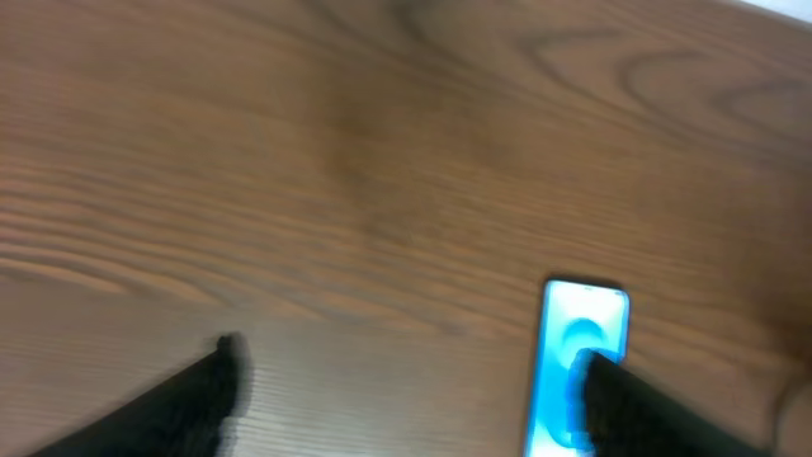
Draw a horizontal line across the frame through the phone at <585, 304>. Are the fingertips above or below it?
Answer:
below
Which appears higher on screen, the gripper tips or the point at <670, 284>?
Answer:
the point at <670, 284>
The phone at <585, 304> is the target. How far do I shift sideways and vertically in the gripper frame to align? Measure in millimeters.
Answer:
145 millimeters right, 131 millimeters down
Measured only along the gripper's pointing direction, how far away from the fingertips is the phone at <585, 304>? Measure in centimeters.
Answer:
20.5 centimeters
